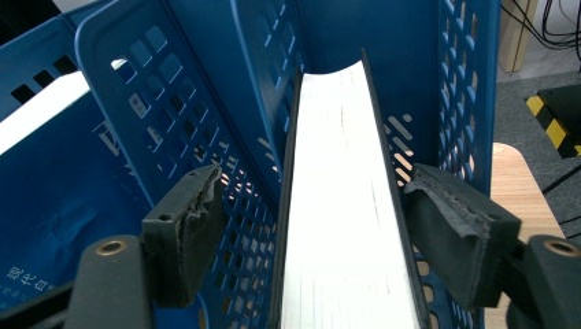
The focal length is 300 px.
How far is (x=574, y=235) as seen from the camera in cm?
79.7

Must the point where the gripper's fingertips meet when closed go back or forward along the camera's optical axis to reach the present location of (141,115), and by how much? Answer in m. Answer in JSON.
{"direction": "forward", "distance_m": 0.054}

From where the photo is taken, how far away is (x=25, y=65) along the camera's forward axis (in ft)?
0.61

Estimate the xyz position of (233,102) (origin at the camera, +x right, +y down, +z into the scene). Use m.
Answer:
(-0.045, -0.050, 0.240)

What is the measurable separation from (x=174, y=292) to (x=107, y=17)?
0.15m

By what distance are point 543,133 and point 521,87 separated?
28.3cm

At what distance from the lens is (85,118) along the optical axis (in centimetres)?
16.3

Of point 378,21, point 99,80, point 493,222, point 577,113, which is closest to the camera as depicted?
point 493,222

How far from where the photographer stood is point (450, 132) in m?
0.18

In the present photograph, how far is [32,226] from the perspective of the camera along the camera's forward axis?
147 mm

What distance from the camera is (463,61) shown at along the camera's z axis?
13.1 cm

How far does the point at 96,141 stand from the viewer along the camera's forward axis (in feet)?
0.56

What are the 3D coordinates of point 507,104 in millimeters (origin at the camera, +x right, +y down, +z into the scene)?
(868, -237, 1176)

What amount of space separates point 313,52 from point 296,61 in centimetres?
3.4

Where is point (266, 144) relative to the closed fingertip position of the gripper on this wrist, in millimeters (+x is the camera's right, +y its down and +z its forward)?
(-30, -24, 158)

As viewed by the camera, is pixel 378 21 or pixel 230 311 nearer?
pixel 378 21

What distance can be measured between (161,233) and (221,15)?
169mm

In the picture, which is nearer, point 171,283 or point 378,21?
point 171,283

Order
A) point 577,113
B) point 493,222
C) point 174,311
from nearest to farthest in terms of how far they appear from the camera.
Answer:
point 493,222, point 174,311, point 577,113

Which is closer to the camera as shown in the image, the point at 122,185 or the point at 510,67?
the point at 122,185

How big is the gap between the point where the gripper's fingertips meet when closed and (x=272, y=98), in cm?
3.7

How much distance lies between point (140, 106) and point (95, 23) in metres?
0.04

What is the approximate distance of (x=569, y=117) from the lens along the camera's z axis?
100.8 cm

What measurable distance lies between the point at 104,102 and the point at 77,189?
5.7 centimetres

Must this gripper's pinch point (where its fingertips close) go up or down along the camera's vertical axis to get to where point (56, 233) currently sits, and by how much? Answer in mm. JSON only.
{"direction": "down", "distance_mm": 30}

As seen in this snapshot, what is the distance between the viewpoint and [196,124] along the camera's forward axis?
21.2cm

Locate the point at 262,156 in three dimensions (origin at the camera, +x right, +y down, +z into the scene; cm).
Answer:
(-2.6, -0.7, 28.1)
